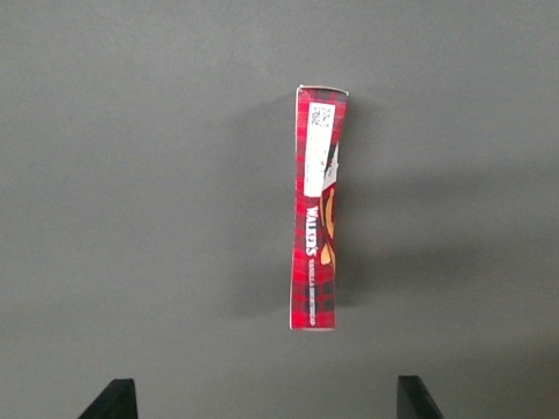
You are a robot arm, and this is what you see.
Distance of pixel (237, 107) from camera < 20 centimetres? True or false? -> False.
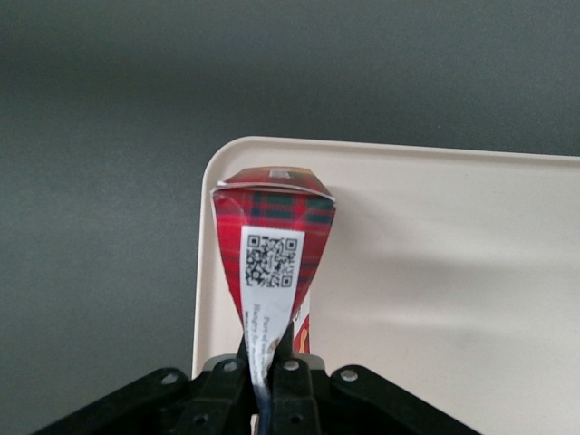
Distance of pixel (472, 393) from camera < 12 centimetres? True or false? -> False.
